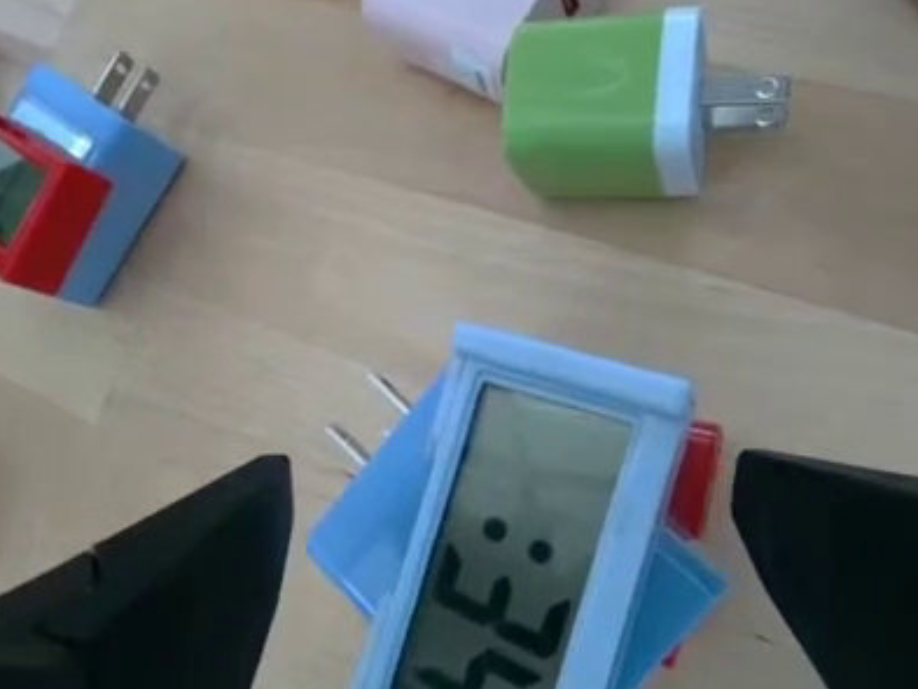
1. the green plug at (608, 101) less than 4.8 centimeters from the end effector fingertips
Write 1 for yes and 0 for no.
0
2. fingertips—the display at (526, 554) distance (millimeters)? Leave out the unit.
10
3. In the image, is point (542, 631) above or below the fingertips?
below
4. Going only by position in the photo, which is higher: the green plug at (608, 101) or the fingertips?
the green plug at (608, 101)
